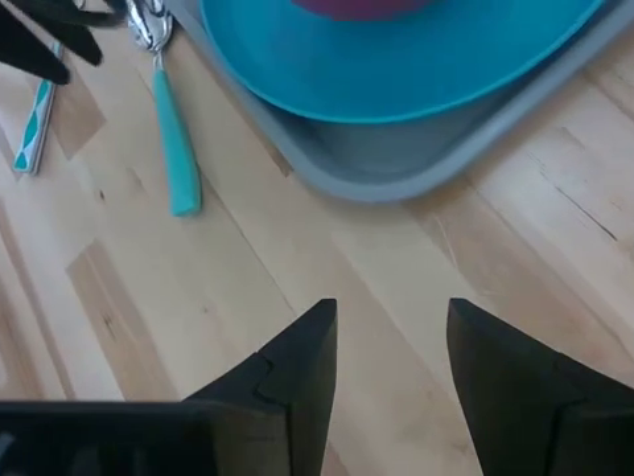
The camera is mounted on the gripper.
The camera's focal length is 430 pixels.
**Pick the farther one: pixel (0, 85) or pixel (81, 28).**
pixel (0, 85)

**Pick the farther one: pixel (275, 392) or pixel (598, 217).**
pixel (598, 217)

**Pixel (332, 50) — depth? Give it in m.**
~0.267m

**What's the 3D distance pixel (598, 217) to pixel (285, 254)? Give it in m.**
~0.169m

**How far does pixel (382, 278) lie from the point of view of this shot? Give it in m.**
~0.235m

**Measure the straight-line distance from pixel (0, 85) to pixel (382, 278). Give it in m.**
~0.395m

**How far is pixel (285, 254) from where the picture was taken? Give it in m.**
~0.262m

